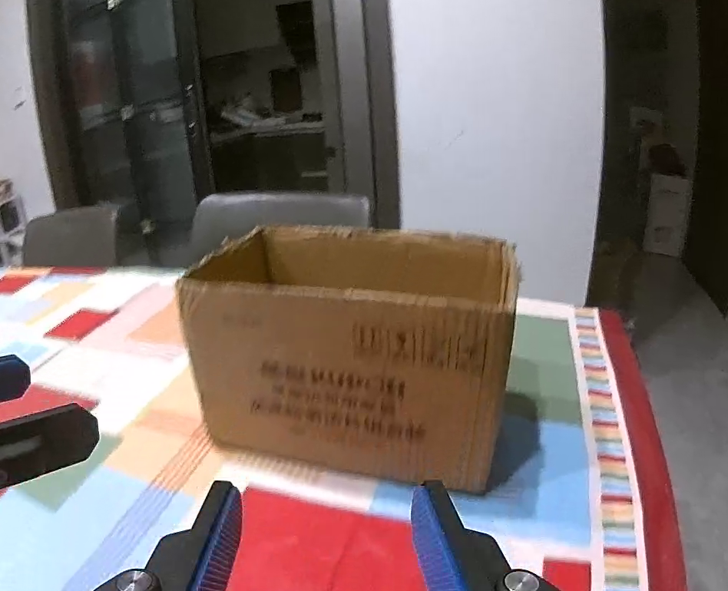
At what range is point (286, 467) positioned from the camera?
362 mm

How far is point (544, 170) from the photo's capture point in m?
1.26

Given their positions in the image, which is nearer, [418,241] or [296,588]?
[296,588]

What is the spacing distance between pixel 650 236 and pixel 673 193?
377 millimetres

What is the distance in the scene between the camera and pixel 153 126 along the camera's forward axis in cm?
167.3

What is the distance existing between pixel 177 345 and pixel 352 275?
10.28 inches

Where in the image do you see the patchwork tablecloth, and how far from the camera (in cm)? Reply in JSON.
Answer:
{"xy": [320, 573], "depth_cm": 26.8}

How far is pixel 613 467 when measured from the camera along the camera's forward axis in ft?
1.11

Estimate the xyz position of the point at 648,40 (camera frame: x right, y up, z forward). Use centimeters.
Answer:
(220.8, 205.8, 279.8)

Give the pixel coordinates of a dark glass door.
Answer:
(120, 59)

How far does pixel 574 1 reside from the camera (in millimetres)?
1026

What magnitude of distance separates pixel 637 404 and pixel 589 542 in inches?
7.35

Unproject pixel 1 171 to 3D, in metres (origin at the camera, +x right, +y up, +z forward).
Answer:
(-1.810, 0.719, 1.849)

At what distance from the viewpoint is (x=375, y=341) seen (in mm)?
291

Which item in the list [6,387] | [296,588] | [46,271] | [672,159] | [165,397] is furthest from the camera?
[672,159]

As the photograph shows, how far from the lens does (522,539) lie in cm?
28.4

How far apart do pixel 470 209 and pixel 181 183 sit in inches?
43.66

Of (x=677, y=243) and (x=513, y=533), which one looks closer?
(x=513, y=533)

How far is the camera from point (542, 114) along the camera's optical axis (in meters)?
1.20
